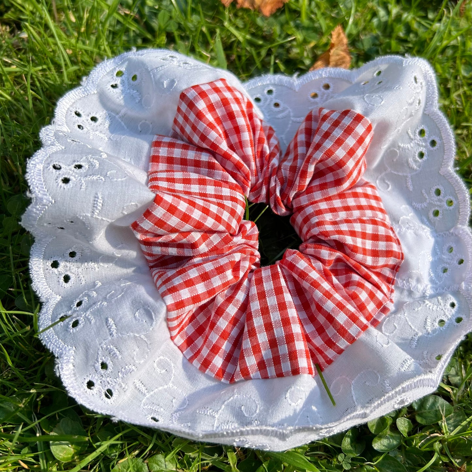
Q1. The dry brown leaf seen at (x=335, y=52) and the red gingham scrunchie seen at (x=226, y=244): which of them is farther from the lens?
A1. The dry brown leaf

